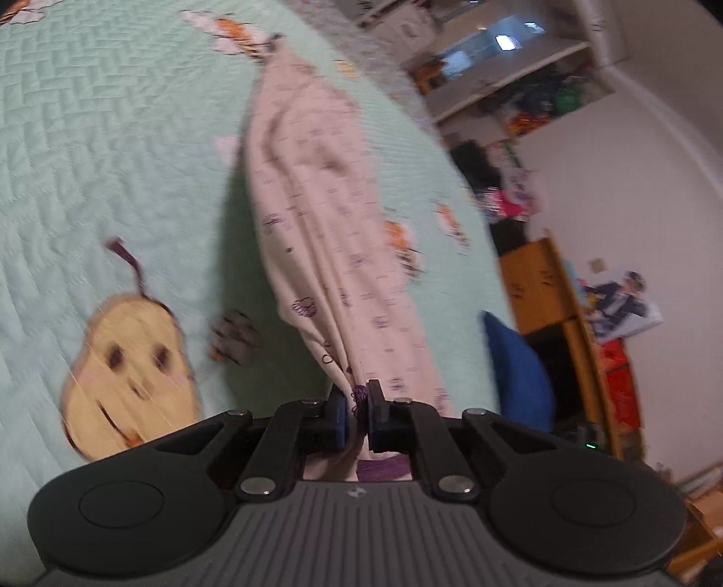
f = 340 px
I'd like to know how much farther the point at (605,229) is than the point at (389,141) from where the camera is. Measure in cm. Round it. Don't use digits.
one hundred centimetres

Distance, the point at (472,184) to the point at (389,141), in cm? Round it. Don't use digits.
one hundred thirty-seven centimetres

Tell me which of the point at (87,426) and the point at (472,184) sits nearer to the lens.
the point at (87,426)

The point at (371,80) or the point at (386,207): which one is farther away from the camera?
the point at (371,80)

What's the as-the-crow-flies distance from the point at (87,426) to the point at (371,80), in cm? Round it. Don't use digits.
ninety-one centimetres

